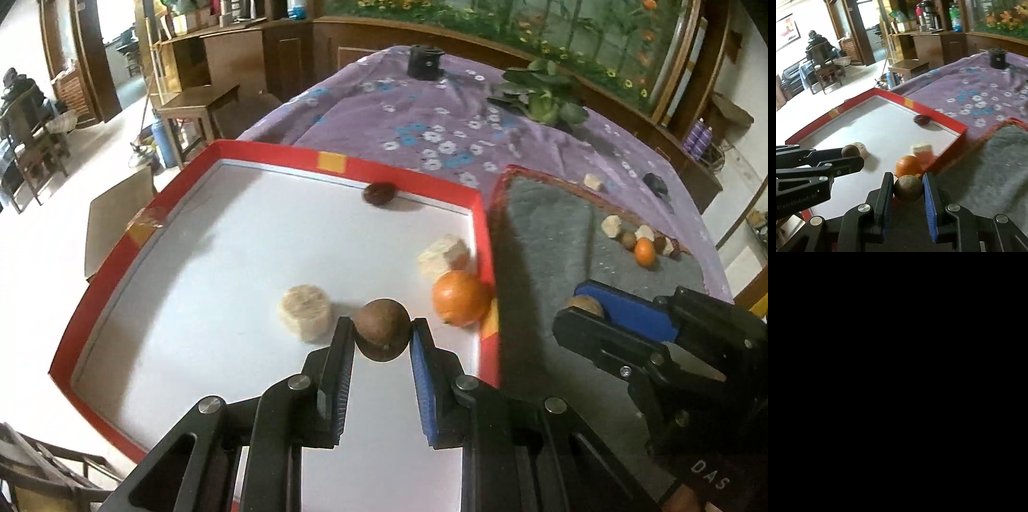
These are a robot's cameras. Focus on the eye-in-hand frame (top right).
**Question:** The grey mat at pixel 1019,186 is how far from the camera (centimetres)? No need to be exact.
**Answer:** 15

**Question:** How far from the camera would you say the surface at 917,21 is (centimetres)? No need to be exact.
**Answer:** 167

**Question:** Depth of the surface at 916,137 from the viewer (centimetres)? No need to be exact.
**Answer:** 26

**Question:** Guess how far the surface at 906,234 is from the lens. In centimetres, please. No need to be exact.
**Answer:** 15

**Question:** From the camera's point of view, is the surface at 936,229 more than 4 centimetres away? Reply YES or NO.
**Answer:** YES

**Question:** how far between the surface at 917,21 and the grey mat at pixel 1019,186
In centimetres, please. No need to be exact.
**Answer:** 205

